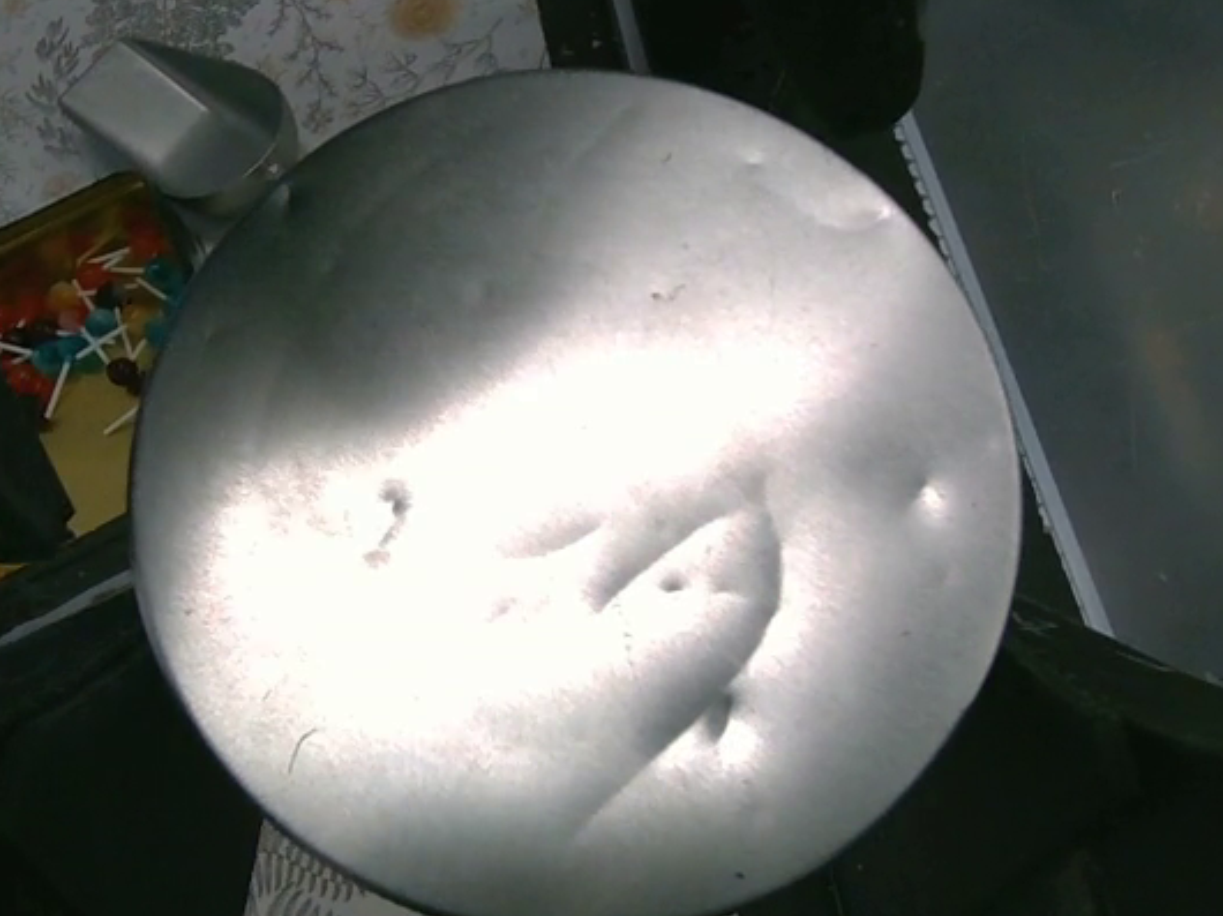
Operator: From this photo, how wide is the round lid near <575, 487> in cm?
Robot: About 8.0 cm
